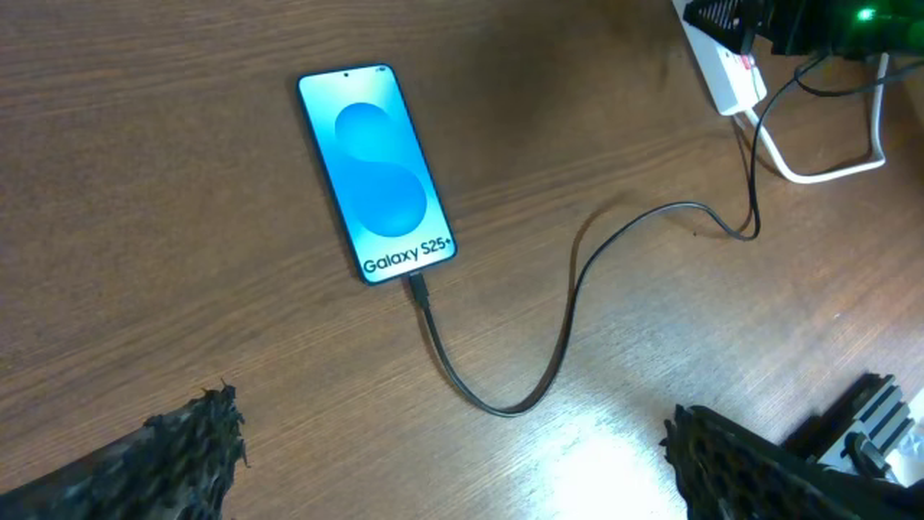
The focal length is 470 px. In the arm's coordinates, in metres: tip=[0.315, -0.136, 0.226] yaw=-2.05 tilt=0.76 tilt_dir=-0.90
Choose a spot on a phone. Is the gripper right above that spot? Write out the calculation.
Phone: pixel (393, 215)
Where the gripper would land: (329, 385)
Error right in the picture ~ 0.036 m
Error up in the picture ~ 0.120 m
Picture right, in the arm's axes = (cos(yaw), sin(yaw)) = (cos(-2.05), sin(-2.05)) = (-0.461, -0.887)
Picture up, in the arm's axes = (-sin(yaw), cos(yaw)) = (0.887, -0.461)
Move = error right * picture right + error up * picture up = 0.036 * (-0.461, -0.887) + 0.120 * (0.887, -0.461) = (0.090, -0.087) m
Goal = tip + move = (0.315, -0.136) + (0.090, -0.087) = (0.405, -0.223) m
Distance to move = sqrt(0.090**2 + (-0.087)**2) = 0.125 m
Lined up (within 0.02 m)? 0.125 >= 0.02, so no
